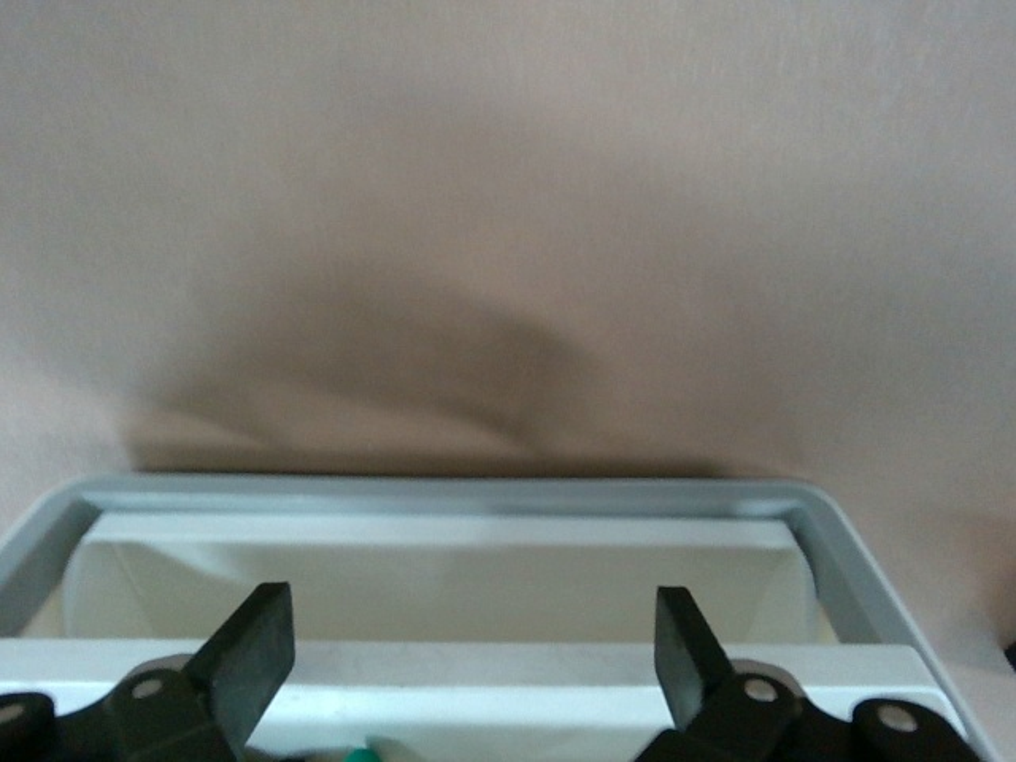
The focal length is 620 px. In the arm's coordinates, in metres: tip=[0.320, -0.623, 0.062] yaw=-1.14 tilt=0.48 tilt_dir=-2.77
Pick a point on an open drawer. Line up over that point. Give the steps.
Open drawer: at (461, 494)
Going straight down, the gripper lands at: (474, 620)
Gap right in the picture ≈ -0.010 m
Gap up in the picture ≈ -0.010 m, after correcting for the viewing angle (in raw pixels, the point is above the landing spot)
Picture right, in the arm's axes = (cos(yaw), sin(yaw)) = (cos(-1.14), sin(-1.14)) = (0.418, -0.909)
Picture up, in the arm's axes = (-sin(yaw), cos(yaw)) = (0.909, 0.418)
Move = gap right × picture right + gap up × picture up = -0.010 × (0.418, -0.909) + (-0.010) × (0.909, 0.418) = (-0.013, 0.005) m
Goal = tip + move = (0.320, -0.623) + (-0.013, 0.005) = (0.307, -0.618) m
Length of the move = √((-0.013)² + 0.005²) = 0.014 m
Lined up before moving (within 0.02 m)? 0.014 < 0.02, so yes
